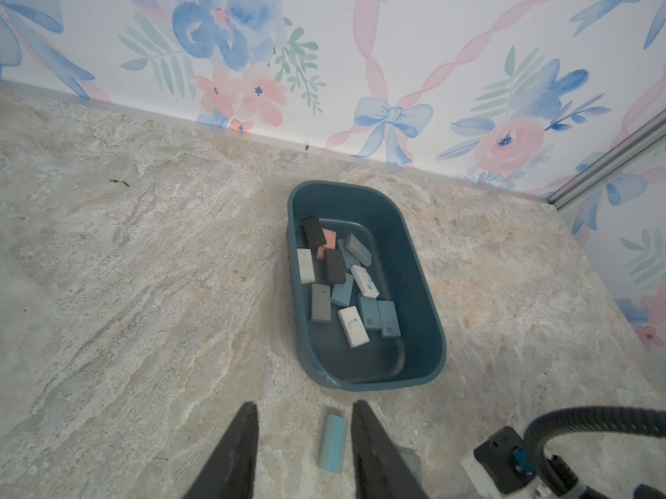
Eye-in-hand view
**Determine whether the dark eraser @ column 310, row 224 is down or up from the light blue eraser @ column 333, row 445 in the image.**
Up

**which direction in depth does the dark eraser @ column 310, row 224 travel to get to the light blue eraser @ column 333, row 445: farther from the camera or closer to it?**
Closer

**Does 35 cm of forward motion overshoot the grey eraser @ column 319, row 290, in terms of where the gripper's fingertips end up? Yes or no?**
Yes

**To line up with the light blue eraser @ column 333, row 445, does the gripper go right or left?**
Right

